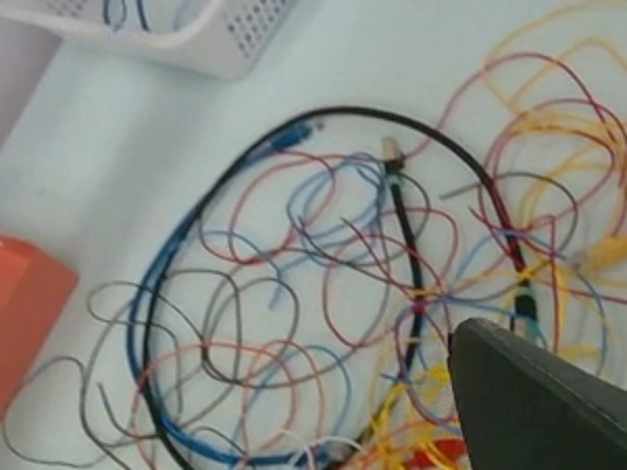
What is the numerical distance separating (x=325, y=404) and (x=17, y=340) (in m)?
0.287

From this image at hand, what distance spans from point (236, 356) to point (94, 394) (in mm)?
132

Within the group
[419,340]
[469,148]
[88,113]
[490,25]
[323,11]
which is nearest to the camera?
[419,340]

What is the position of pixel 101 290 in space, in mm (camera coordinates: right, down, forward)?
(-184, 48, 688)

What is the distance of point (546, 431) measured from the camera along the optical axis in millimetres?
111

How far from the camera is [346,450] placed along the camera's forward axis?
515mm

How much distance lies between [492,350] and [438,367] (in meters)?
0.394

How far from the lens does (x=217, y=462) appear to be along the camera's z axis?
1.817 feet

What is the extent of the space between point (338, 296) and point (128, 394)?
0.184m

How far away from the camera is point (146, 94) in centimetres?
78.6

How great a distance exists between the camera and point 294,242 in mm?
617

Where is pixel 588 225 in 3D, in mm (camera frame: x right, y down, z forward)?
(167, -6, 520)

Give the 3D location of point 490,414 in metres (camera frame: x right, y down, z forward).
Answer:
(0.028, 0.029, 0.133)

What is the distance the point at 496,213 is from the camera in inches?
21.69

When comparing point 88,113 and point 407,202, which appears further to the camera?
point 88,113

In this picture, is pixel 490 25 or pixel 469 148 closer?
pixel 469 148

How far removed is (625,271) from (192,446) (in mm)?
304

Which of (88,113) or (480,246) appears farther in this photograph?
(88,113)

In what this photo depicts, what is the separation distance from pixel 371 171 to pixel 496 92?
0.104 meters

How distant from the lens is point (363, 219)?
598 mm

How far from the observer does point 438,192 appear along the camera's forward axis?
0.580 metres

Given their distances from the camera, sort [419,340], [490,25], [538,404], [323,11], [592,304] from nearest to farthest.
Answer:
[538,404], [592,304], [419,340], [490,25], [323,11]

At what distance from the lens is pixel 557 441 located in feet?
0.350
